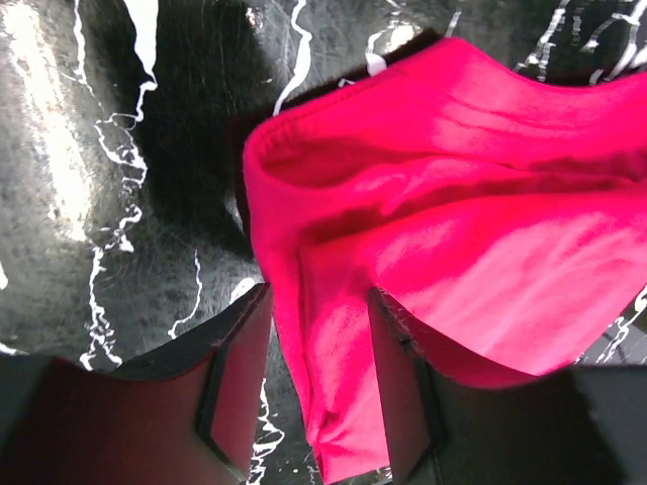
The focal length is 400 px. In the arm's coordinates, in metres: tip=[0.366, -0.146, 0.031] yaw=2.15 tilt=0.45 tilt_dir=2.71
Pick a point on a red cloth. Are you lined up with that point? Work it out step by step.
Red cloth: pixel (452, 182)
Where the gripper would land: (320, 297)
Offset right in the image ≈ 0.060 m
Offset up in the image ≈ 0.033 m
Image right, in the arm's axes = (cos(yaw), sin(yaw)) = (cos(2.15), sin(2.15)) = (-0.547, 0.837)
Image up, in the arm's axes = (-sin(yaw), cos(yaw)) = (-0.837, -0.547)
Move = offset right · image right + offset up · image up = 0.060 · (-0.547, 0.837) + 0.033 · (-0.837, -0.547) = (-0.060, 0.032) m
New position = tip + move = (0.366, -0.146) + (-0.060, 0.032) = (0.306, -0.114) m
Distance to move = √((-0.060)² + 0.032²) = 0.068 m
Lined up (within 0.02 m)? 0.068 ≥ 0.02, so no
